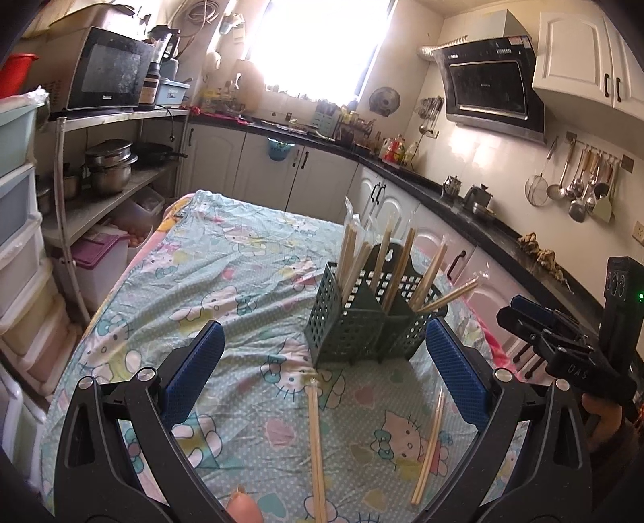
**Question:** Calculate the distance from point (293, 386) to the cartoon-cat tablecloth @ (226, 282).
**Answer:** 20.3 centimeters

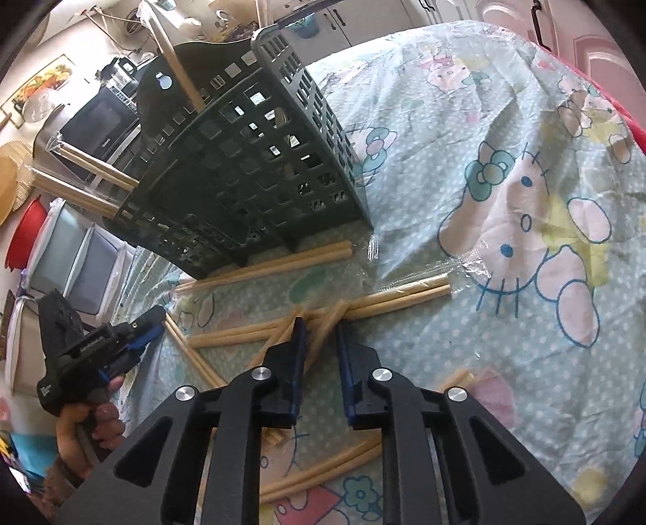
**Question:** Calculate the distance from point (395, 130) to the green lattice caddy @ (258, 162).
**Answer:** 12.5 centimeters

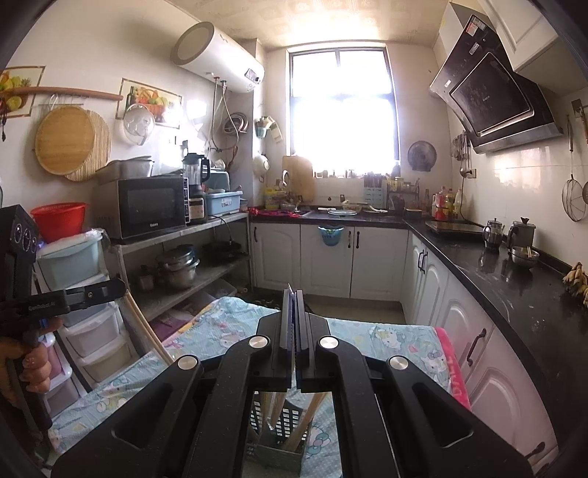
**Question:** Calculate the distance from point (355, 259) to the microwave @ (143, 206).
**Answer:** 142.3 centimeters

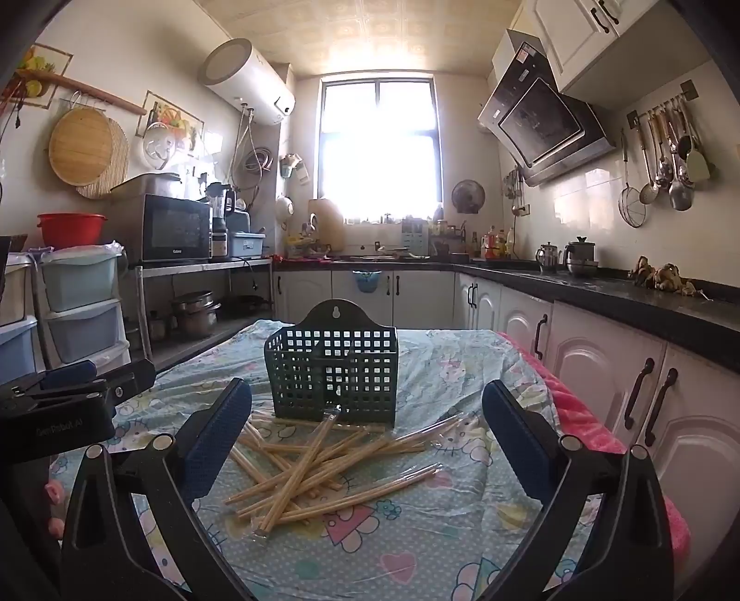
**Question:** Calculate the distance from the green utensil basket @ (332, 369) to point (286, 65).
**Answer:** 283.2 centimeters

